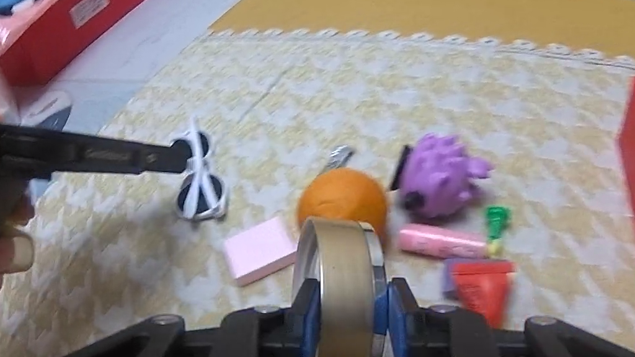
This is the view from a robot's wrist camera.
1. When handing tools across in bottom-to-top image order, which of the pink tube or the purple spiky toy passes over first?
The pink tube
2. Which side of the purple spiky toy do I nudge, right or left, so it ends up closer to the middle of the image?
Right
